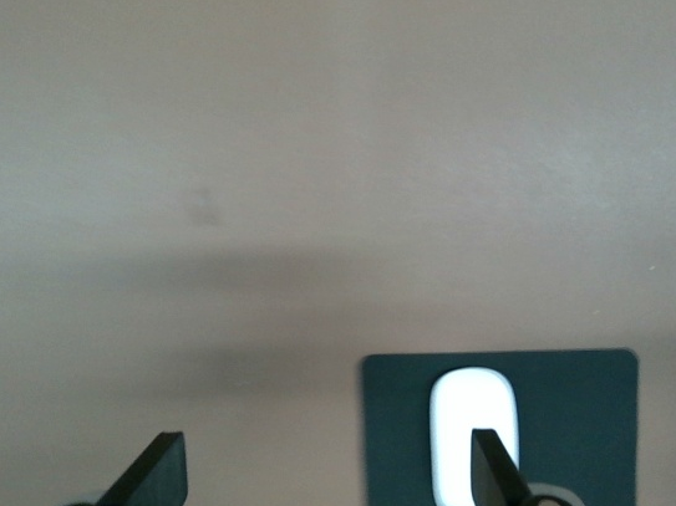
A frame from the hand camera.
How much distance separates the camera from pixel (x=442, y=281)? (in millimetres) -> around 351mm
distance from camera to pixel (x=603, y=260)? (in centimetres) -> around 33.7cm
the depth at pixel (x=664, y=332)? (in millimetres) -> around 337mm
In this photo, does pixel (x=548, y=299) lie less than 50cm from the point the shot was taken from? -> yes
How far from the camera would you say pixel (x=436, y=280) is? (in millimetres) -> around 351mm
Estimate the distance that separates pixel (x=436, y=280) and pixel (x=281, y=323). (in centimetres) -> around 12.0cm
